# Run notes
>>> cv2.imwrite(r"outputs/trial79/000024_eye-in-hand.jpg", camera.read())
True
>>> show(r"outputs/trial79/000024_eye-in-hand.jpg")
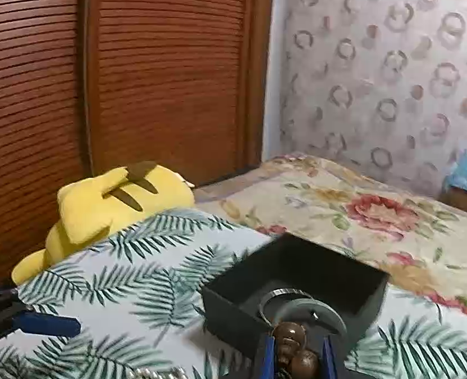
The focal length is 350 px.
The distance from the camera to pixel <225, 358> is 11.1 inches.
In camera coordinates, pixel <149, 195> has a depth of 32.3 inches.
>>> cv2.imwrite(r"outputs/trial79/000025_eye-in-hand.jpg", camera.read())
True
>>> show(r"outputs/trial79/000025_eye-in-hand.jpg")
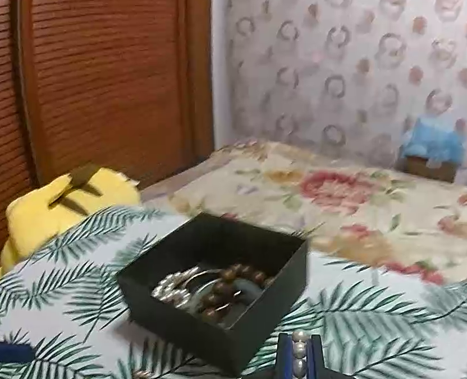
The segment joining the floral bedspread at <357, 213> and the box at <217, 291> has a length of 33.4 inches.
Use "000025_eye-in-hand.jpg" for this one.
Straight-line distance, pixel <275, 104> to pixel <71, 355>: 85.5 inches.
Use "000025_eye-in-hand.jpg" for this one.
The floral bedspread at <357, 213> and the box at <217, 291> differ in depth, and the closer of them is the box.
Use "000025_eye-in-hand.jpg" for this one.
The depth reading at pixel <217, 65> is 92.1 inches.
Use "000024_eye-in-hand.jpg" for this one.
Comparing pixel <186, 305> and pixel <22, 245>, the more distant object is pixel <22, 245>.
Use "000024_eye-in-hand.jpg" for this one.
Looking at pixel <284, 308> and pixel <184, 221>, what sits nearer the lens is pixel <284, 308>.
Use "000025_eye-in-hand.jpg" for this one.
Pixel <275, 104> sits 89.7 inches from the camera.
